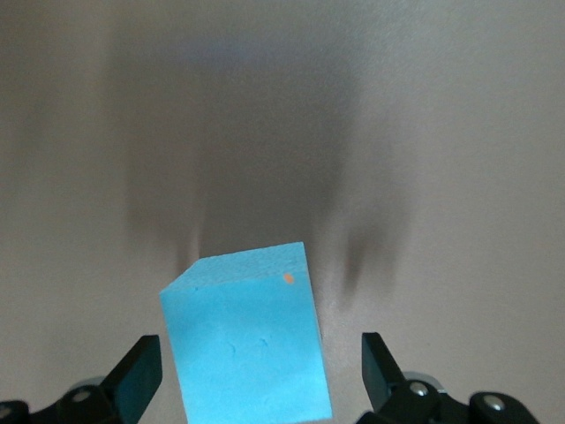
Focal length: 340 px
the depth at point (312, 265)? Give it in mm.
approximately 186 millimeters

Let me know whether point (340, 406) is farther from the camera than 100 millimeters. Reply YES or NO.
YES

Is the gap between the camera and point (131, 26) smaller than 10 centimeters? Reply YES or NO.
NO

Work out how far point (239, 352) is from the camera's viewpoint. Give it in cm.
approximately 13 centimeters

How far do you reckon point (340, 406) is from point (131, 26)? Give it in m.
approximately 0.24 meters

